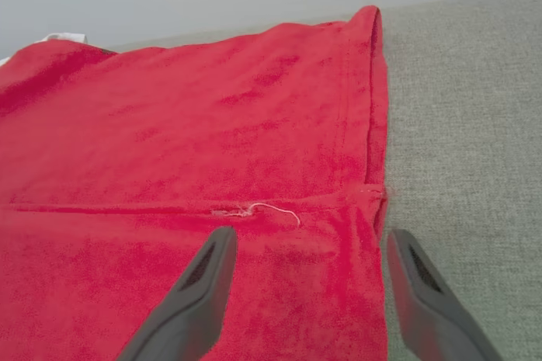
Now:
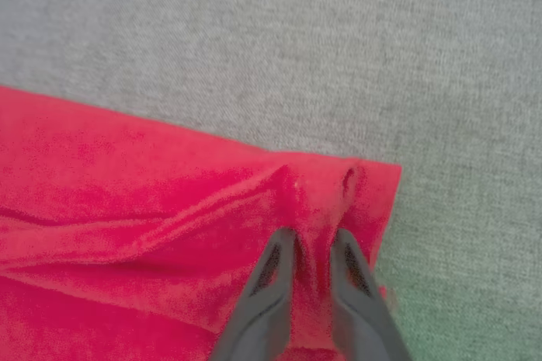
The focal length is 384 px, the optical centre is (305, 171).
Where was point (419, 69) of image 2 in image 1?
[413, 189]
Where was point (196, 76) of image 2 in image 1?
hidden
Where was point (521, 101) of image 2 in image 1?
[505, 198]
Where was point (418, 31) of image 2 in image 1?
[405, 159]
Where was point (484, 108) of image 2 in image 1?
[475, 210]
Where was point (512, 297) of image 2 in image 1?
out of view
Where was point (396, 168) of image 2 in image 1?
hidden
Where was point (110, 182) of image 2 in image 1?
hidden
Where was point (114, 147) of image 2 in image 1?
hidden
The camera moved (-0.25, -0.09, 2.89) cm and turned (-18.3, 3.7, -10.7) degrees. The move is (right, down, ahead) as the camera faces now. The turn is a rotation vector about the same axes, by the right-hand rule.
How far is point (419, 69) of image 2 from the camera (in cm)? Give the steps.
In image 1: (413, 189)
Lens distortion: small
Without the rotation = (413, 189) rotated by (18.3, -3.7, 10.7) degrees = (396, 83)
Disparity in x = 396 - 419 = -23 px
Pixels from centre = 396 - 305 = 91 px
Depth = (focal length * move right - pixels from centre * move ahead) / disparity = (384 * (-0.25) - 91 * 2.89) / (-23) = (-96 - 262.99) / (-23) = -358.99 / (-23) = 15.6 cm
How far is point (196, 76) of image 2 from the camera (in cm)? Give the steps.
In image 1: hidden, so can't triangulate
Estimated depth ≈ 14.9 cm
